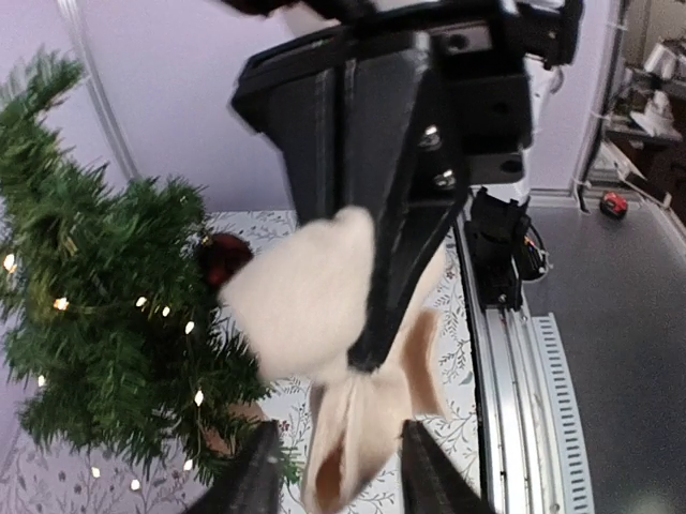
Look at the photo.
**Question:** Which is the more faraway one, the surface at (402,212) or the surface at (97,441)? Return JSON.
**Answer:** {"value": "surface at (97,441)"}

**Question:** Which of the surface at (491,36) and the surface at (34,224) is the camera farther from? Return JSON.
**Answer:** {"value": "surface at (34,224)"}

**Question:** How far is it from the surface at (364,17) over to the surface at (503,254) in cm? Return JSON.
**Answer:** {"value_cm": 50.0}

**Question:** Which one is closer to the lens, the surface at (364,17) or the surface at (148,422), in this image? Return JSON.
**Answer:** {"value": "surface at (364,17)"}

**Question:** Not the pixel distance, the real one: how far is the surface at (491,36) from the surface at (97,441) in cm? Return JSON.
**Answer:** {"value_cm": 26.7}

